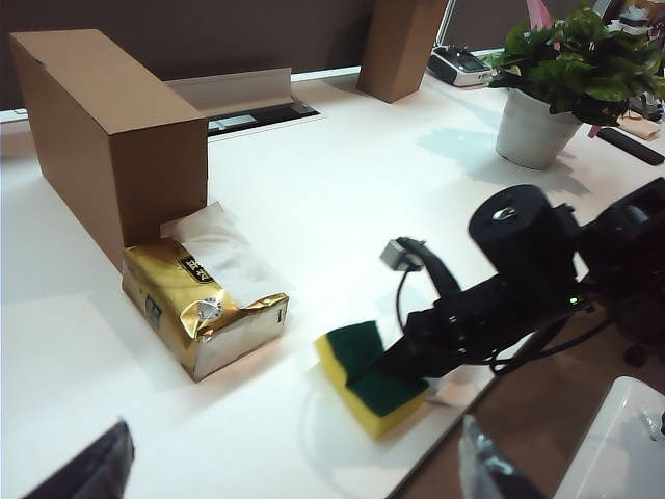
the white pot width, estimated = 5.0 inches
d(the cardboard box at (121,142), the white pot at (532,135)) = 29.8 inches
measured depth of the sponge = 16.4 inches
